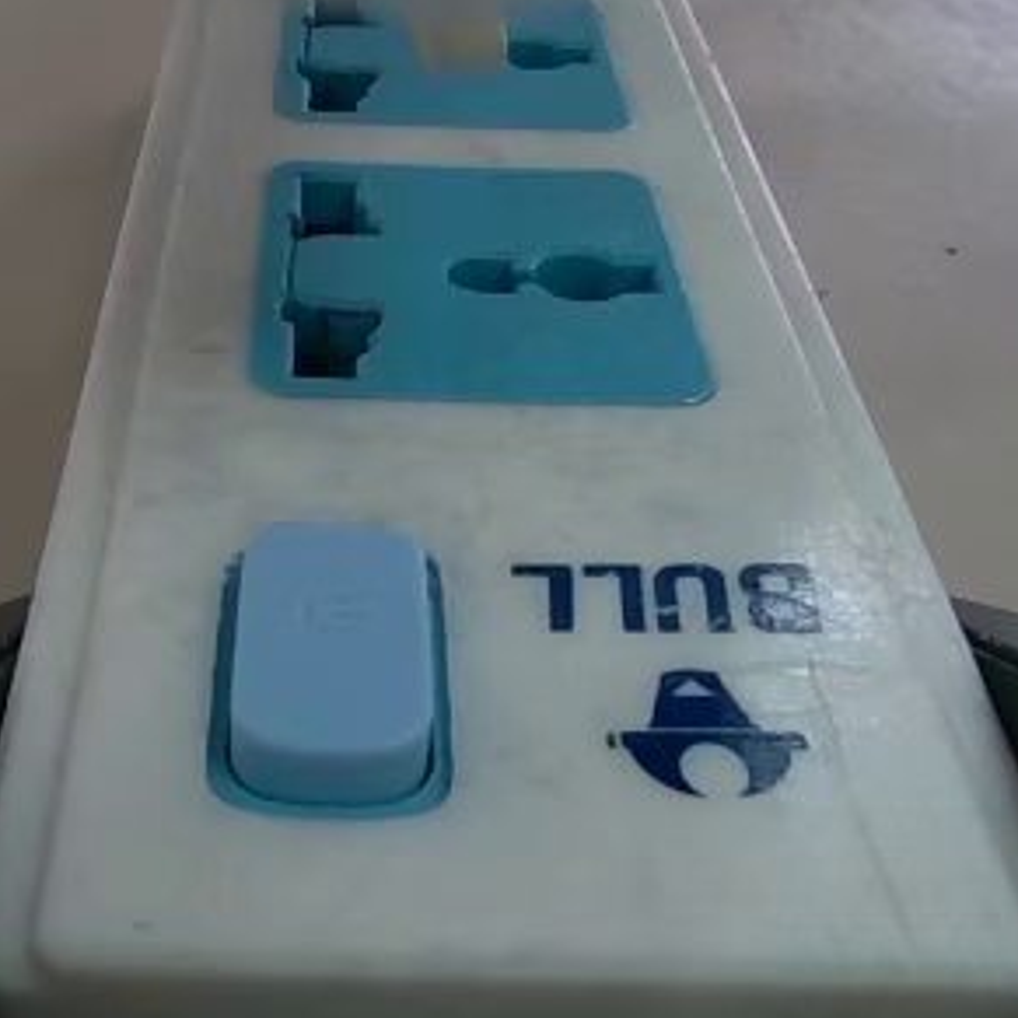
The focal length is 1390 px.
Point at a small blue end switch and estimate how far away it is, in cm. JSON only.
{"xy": [334, 652], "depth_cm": 7.5}
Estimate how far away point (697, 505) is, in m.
0.088
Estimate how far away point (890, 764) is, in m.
0.073
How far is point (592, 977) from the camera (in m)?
0.065
